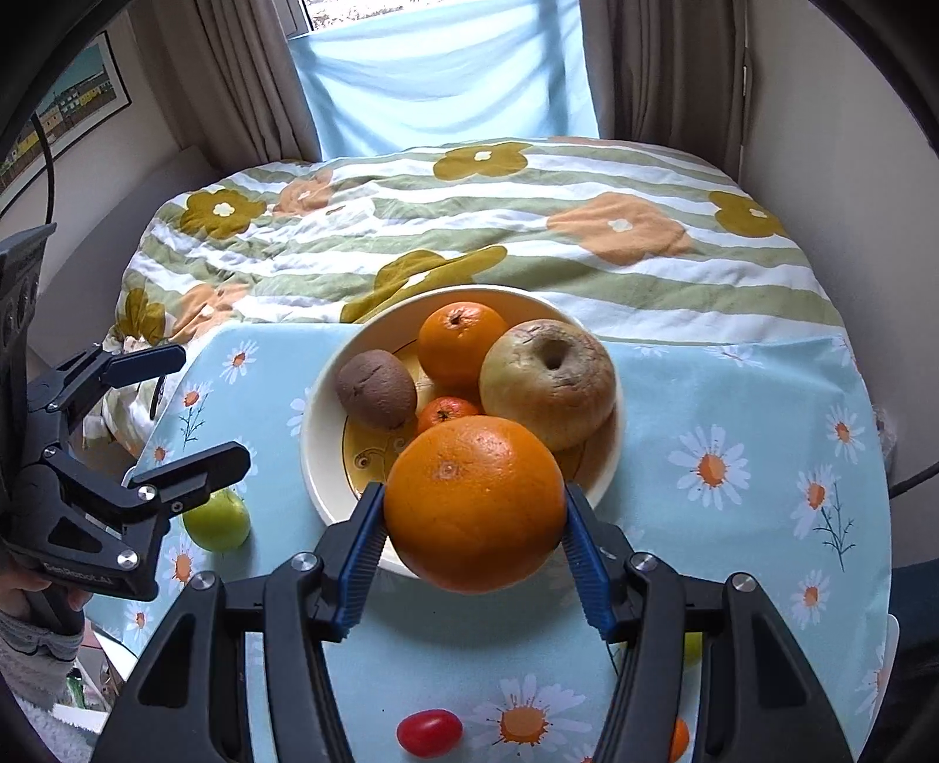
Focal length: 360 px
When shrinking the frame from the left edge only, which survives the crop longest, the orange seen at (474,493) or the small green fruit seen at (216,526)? the orange
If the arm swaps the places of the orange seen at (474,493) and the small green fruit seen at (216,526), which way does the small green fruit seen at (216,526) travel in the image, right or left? right
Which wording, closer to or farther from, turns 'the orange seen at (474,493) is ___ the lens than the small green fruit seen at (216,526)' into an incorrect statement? farther from
